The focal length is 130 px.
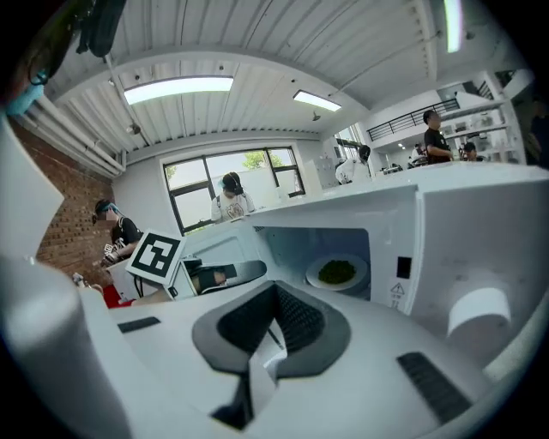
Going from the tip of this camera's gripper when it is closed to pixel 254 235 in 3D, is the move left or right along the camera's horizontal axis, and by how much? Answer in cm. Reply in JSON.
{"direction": "left", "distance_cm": 3.3}

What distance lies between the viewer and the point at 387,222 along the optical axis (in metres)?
0.061

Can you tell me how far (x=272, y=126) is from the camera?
216.1cm

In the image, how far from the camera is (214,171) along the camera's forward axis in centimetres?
212.5

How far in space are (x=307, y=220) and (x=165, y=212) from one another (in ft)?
7.445

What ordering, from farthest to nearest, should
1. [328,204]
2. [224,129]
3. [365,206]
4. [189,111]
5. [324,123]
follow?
1. [324,123]
2. [224,129]
3. [189,111]
4. [328,204]
5. [365,206]

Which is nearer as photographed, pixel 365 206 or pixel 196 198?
pixel 365 206

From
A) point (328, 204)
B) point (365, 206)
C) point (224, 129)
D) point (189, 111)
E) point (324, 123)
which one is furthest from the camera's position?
point (324, 123)

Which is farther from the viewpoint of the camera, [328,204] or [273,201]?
[273,201]

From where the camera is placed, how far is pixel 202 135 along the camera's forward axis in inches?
68.57

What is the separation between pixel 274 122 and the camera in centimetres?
203.0

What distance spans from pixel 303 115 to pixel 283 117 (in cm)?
38.6

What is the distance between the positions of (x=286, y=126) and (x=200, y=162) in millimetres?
1787

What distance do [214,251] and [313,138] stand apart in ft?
11.008

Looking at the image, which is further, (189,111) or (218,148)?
(218,148)

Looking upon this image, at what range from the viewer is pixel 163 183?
1.606 m

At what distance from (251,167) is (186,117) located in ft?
4.631

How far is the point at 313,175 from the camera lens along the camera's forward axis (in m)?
2.460

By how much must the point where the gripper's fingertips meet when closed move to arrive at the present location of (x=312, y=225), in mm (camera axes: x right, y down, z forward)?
(42, -43, 9)

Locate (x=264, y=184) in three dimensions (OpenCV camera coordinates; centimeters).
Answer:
(-18.7, -59.3, 252.3)

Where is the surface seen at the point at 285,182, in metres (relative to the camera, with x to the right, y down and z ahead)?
(0.239, -0.692, 2.705)

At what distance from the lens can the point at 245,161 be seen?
236.8 cm

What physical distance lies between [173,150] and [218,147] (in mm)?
731

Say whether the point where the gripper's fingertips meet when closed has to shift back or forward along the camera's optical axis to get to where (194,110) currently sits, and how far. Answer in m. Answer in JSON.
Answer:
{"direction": "forward", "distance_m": 1.086}

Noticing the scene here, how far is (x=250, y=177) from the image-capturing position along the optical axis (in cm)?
240.8

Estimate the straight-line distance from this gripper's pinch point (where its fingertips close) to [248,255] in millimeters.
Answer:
152

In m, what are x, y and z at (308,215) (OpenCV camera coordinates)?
(0.032, 0.001, 0.117)
